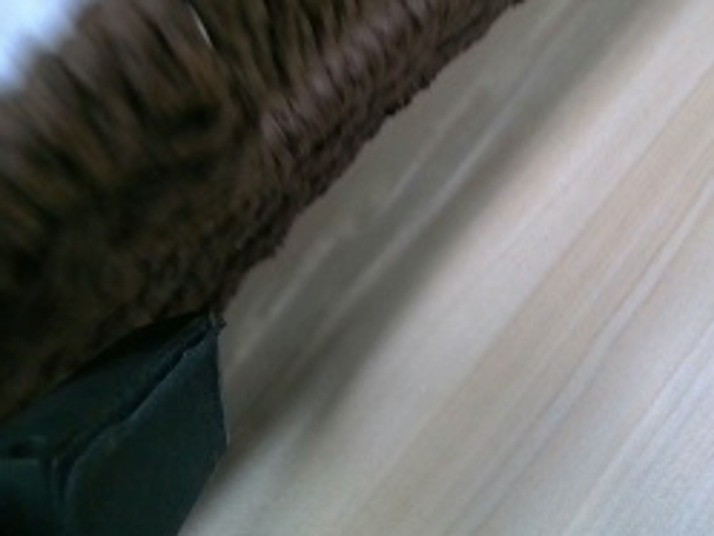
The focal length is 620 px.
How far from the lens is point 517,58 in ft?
0.562

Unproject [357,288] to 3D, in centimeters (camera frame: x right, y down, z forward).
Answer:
(0.1, 0.5, 16.2)

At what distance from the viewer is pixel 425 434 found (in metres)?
0.157

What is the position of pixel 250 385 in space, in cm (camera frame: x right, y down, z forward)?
(-2.6, 2.9, 15.8)

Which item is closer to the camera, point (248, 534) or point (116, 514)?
point (116, 514)

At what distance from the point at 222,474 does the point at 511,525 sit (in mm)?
74

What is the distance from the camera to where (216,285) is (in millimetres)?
145

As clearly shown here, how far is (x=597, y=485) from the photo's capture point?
0.508ft

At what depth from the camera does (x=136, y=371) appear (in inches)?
3.09

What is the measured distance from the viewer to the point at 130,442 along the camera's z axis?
72mm

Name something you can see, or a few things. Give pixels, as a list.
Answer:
- blurred basket wall [127,184]

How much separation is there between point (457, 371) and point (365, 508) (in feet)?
0.135

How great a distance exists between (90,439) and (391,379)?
101 mm

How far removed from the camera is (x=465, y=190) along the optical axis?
166 mm

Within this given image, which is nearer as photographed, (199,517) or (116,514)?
(116,514)

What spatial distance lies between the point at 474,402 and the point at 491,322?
0.021 metres

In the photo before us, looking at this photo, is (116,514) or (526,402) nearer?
(116,514)

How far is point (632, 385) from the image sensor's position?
6.25 inches
